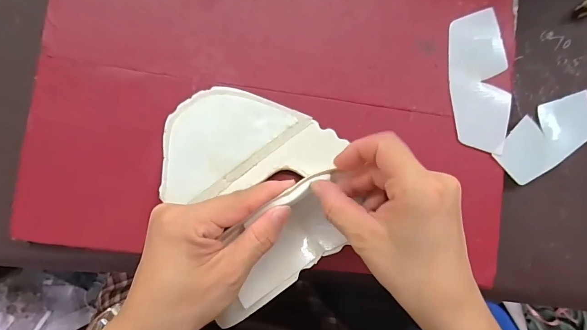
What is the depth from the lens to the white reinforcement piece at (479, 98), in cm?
31.4
